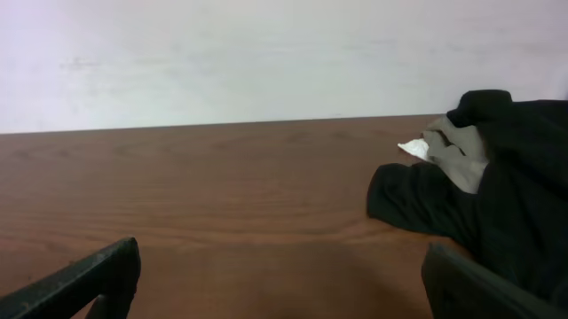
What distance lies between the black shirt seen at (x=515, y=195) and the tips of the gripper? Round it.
I'd put it at 30 centimetres.
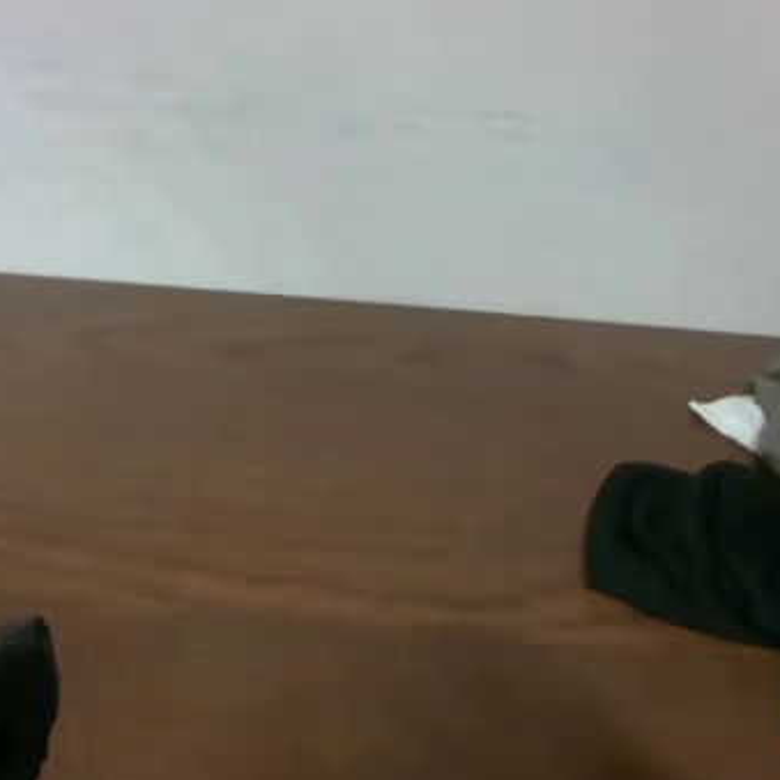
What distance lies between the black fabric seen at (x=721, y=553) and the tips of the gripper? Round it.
I'd put it at 29 centimetres.
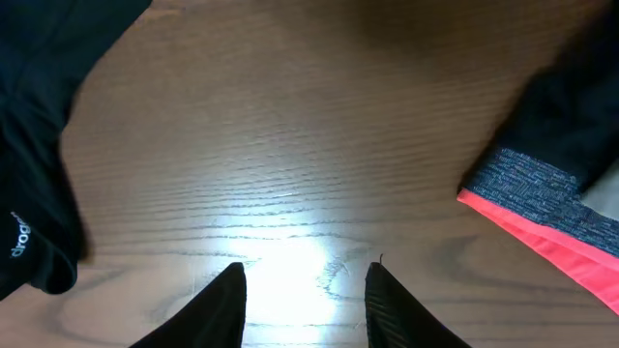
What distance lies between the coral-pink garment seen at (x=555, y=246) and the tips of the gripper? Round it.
I'd put it at 22 centimetres.
